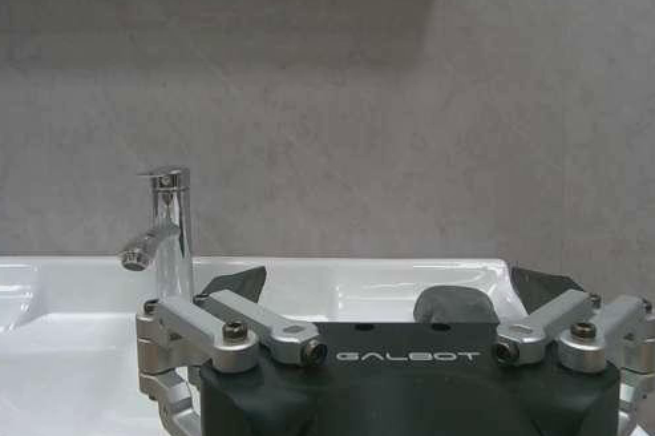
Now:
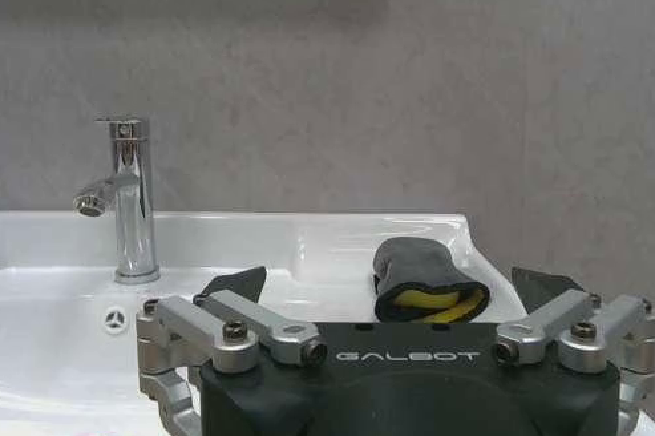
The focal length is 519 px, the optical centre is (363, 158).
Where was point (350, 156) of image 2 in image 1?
[387, 200]
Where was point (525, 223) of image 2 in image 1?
[566, 268]
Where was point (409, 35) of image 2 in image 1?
[446, 78]
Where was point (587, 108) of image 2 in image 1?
[629, 149]
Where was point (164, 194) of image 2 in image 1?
[203, 240]
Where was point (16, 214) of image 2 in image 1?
[58, 260]
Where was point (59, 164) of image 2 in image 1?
[99, 209]
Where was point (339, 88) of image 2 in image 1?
[376, 132]
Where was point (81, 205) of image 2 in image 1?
[126, 260]
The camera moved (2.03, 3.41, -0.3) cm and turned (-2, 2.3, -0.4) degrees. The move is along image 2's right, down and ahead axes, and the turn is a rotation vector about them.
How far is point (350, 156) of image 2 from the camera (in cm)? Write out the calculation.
In image 1: (387, 200)
Lens distortion: small
Without the rotation = (387, 200) rotated by (2, -2.3, 0.4) degrees = (366, 182)
Disparity in y = 182 − 156 = 26 px
Pixels from centre = 182 − 158 = 24 px
Depth = (focal length × move down − pixels from centre × move ahead) / disparity = (519 × 3.41 − 24 × (-0.3)) / 26 = (1769.79 − (-7.2)) / 26 = 1776.99 / 26 = 68.3 cm
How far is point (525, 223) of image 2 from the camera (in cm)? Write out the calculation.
In image 1: (566, 268)
Lens distortion: small
Without the rotation = (566, 268) rotated by (2, -2.3, 0.4) degrees = (540, 249)
Disparity in y = 249 − 223 = 26 px
Pixels from centre = 249 − 158 = 91 px
Depth = (focal length × move down − pixels from centre × move ahead) / disparity = (519 × 3.41 − 91 × (-0.3)) / 26 = (1769.79 − (-27.3)) / 26 = 1797.09 / 26 = 69.1 cm
